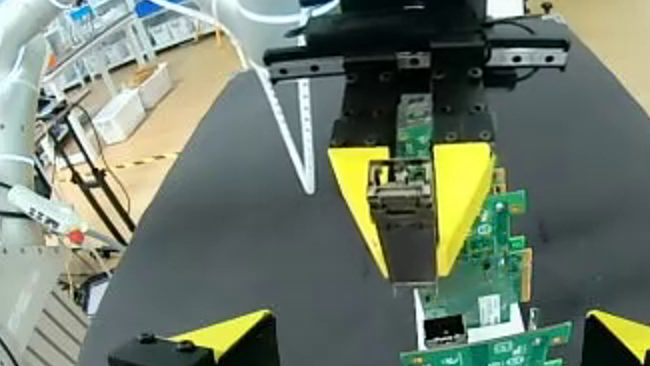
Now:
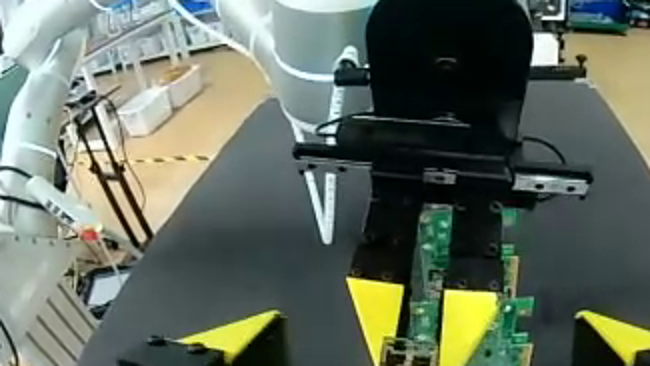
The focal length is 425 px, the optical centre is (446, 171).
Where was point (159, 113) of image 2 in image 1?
[132, 116]
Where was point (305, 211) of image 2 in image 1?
[283, 174]
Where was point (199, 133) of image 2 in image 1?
[174, 129]
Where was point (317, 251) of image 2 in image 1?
[300, 210]
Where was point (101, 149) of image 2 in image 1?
[80, 161]
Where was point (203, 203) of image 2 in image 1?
[181, 183]
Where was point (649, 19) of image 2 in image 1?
out of view
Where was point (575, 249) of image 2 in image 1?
[561, 170]
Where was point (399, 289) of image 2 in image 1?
moved
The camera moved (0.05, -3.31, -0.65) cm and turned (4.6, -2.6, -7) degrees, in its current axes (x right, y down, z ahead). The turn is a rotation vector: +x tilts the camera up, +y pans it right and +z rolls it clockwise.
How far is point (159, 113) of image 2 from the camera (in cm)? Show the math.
Match in image 1: (132, 116)
Lens distortion: too large to triangulate
Estimated depth ~ 265.9 cm
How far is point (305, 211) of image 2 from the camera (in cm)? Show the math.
Match in image 1: (283, 174)
Lens distortion: too large to triangulate
Estimated depth ~ 52.0 cm
